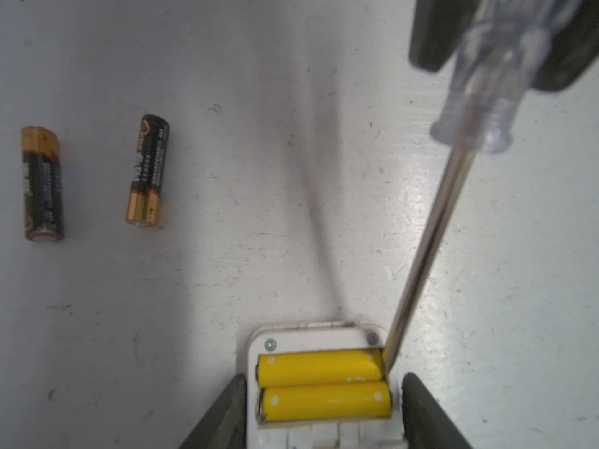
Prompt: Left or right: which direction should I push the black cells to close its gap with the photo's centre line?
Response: right

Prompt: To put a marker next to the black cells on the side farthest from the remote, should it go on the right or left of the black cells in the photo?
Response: left

